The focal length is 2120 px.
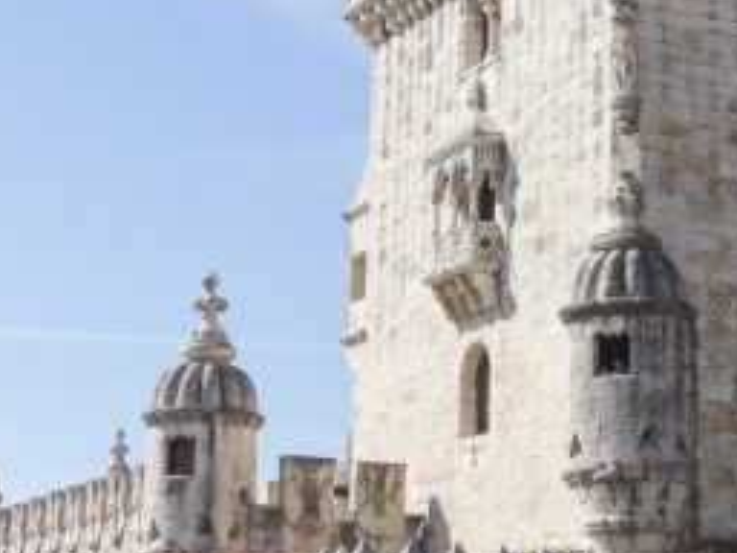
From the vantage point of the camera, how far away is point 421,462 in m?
36.1

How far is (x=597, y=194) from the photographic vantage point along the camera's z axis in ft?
103

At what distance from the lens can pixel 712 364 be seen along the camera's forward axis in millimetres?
30823

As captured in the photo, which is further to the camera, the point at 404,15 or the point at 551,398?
the point at 404,15

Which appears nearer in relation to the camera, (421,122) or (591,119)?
(591,119)

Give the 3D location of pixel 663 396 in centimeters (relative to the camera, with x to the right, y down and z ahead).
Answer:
(418, 170, 2999)

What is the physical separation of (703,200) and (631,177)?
1370 mm

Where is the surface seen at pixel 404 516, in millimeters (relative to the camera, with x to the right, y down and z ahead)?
(610, 4037, 35815)

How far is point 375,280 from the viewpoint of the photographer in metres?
38.7

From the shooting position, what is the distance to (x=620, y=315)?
98.5 ft

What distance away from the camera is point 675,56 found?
3152cm

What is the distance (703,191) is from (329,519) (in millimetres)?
9143

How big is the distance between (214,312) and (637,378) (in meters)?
9.80

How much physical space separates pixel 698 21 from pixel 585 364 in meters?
5.62

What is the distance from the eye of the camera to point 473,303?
3423cm

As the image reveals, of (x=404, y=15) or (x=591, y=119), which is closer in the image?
(x=591, y=119)

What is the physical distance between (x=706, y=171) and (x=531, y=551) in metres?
6.28

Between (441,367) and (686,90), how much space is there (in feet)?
22.3

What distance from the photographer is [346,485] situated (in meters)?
36.5

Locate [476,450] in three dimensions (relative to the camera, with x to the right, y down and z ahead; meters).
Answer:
(1.73, 2.79, 34.03)

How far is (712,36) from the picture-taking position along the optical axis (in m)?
31.9
